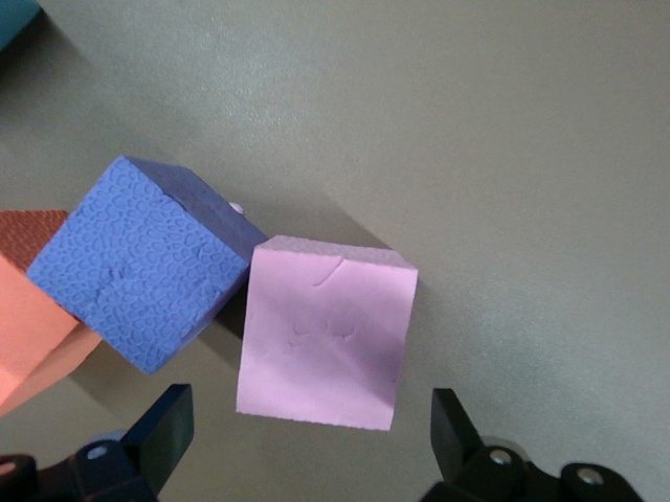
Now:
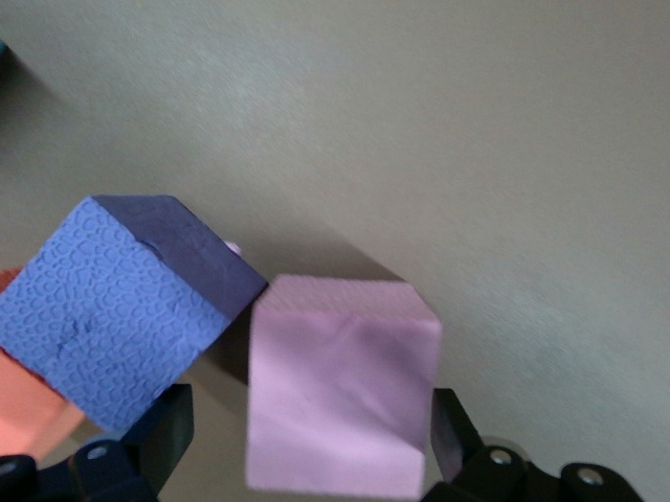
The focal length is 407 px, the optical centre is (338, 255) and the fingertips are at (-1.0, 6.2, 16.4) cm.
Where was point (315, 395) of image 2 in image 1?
[302, 331]
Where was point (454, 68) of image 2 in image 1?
[448, 58]
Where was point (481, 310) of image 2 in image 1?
[460, 280]
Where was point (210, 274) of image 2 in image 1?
[227, 229]
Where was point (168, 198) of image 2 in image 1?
[184, 168]
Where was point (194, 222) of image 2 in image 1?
[208, 190]
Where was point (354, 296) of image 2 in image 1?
[343, 251]
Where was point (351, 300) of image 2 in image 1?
[340, 253]
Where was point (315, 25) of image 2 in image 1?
[324, 10]
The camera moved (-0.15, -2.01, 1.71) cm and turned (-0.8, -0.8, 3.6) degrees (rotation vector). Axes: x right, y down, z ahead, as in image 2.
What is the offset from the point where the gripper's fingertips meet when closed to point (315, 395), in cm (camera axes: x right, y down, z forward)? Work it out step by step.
In image 1: (302, 331)
Lens distortion: small
With the camera's turn undone = (302, 331) rotated by (0.8, 0.8, -3.6) degrees = (312, 327)
Disparity in y = 327 - 395 = -68 px
Pixels from centre = 327 - 255 = 72 px
Depth = (focal length · move down - pixels from centre · move ahead) / disparity = (407 · (-2.01) - 72 · 1.71) / (-68) = (-818.07 - 123.12) / (-68) = -941.19 / (-68) = 13.8 cm
Right of the camera = (x - centre x) · depth / focal length = (315 - 338) · 13.8 / 407 = -0.8 cm
Down from the camera = (y - centre y) · depth / focal length = (395 - 255) · 13.8 / 407 = 4.7 cm
From the fingertips = (right, down, depth) - fingertips = (-0.8, 4.7, 13.8) - (-1.0, 6.2, 16.4) = (0.2, -1.5, -2.6) cm
Between the fingers? maybe
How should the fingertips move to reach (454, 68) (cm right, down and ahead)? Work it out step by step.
In image 1: (448, 58)
Lens distortion: small
With the camera's turn undone = (448, 58) rotated by (0.8, 0.8, -3.6) degrees = (442, 43)
Disparity in y = 43 - 68 = -25 px
Pixels from centre = 43 - 255 = -212 px
Depth = (focal length · move down - pixels from centre · move ahead) / disparity = (407 · (-2.01) - (-212) · 1.71) / (-25) = (-818.07 - (-362.52)) / (-25) = -455.55 / (-25) = 18.2 cm
Right of the camera = (x - centre x) · depth / focal length = (454 - 338) · 18.2 / 407 = 5.2 cm
Down from the camera = (y - centre y) · depth / focal length = (68 - 255) · 18.2 / 407 = -8.4 cm
From the fingertips = (right, down, depth) - fingertips = (5.2, -8.4, 18.2) - (-1.0, 6.2, 16.4) = (6.2, -14.6, 1.8) cm
Between the fingers? no
